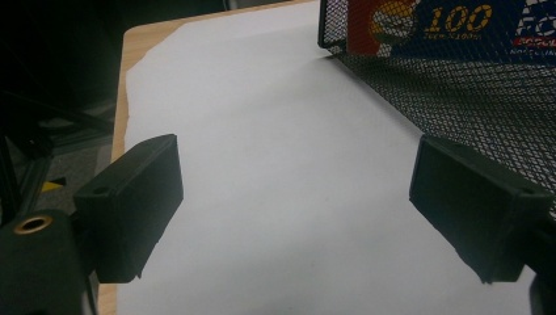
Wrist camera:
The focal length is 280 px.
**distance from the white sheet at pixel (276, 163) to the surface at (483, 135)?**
My estimate is 0.141 m.

